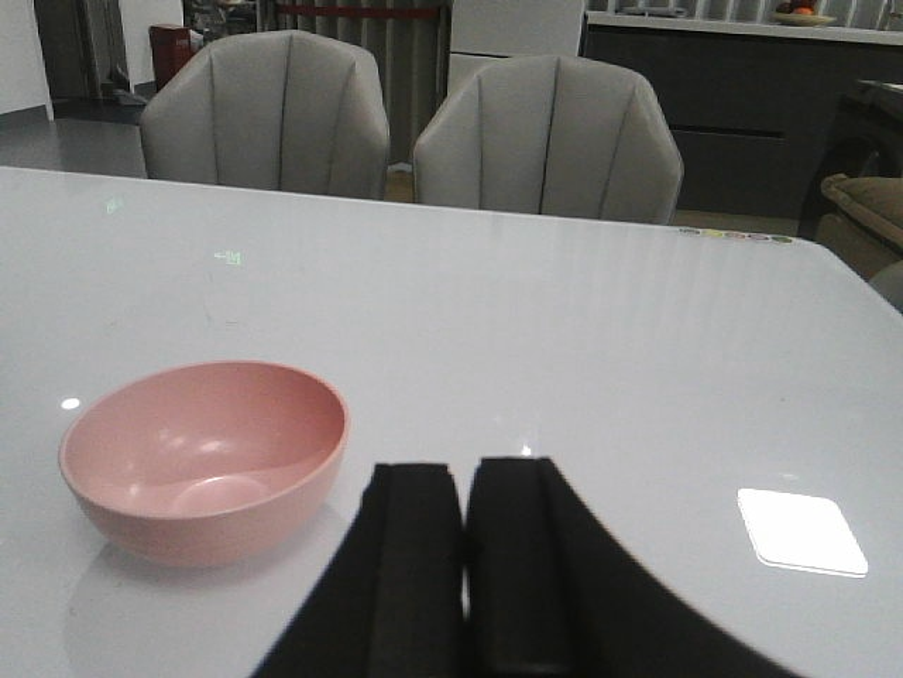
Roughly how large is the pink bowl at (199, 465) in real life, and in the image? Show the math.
Real size ≈ 13.9 cm
Opposite edges: (80, 505), (345, 417)
Size in the image = √((345 − 80)² + (505 − 417)²) = 279 px
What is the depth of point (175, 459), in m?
0.389
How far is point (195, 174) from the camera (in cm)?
140.8
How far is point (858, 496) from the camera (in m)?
0.436
